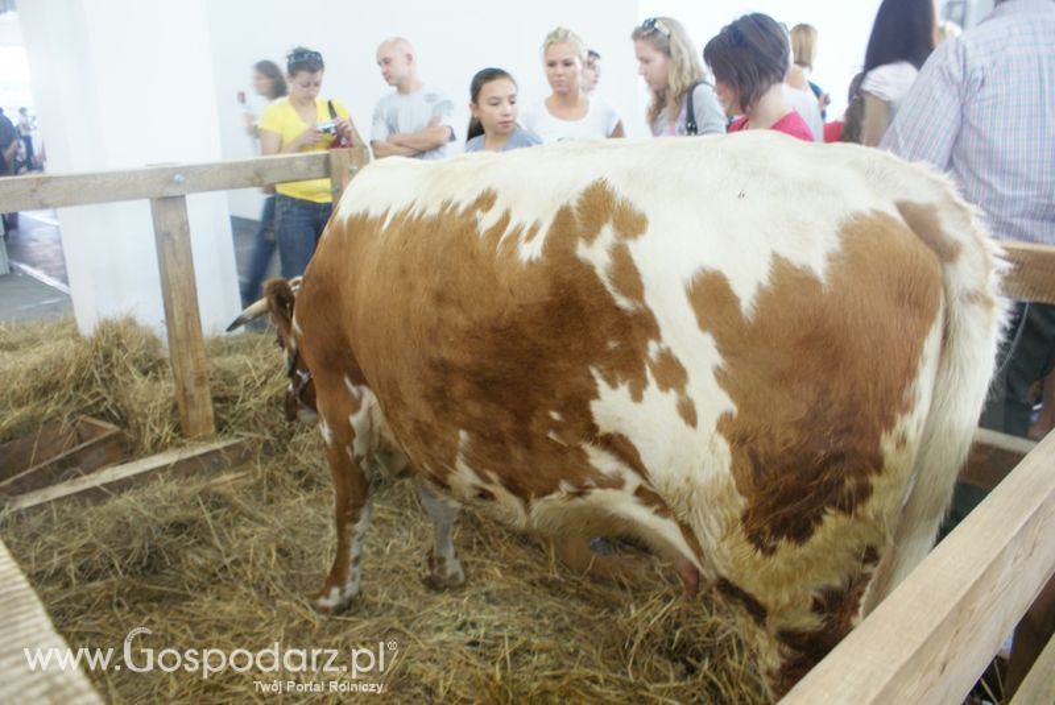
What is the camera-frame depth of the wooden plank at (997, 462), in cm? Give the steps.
Opposite edges: (977, 430), (1036, 445)
True size across the view ≈ 15.4 cm
Size in the image = √((1036 − 977)² + (445 − 430)²) = 61 px
Focal length ≈ 800 px
Distance = focal length × true size / size in the image = 800 × 15.4 / 61 = 202.0 cm
